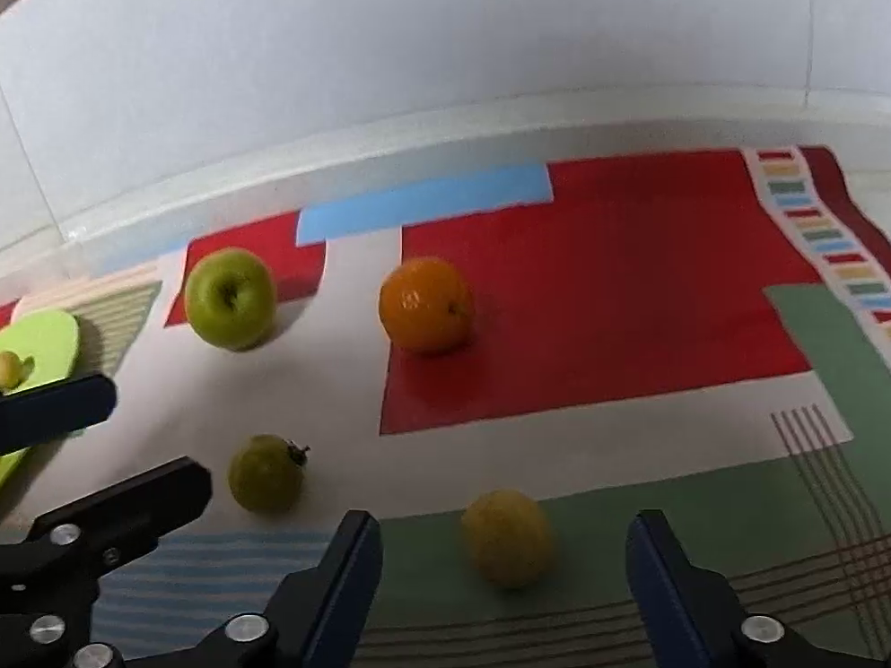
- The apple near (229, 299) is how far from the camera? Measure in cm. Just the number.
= 24.0
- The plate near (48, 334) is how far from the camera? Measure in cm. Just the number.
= 28.4
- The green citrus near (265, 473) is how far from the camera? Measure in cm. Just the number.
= 17.5
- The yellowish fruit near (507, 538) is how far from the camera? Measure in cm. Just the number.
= 14.8
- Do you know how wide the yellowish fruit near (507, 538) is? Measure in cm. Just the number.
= 2.6
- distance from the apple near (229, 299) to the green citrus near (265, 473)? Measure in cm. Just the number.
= 10.7
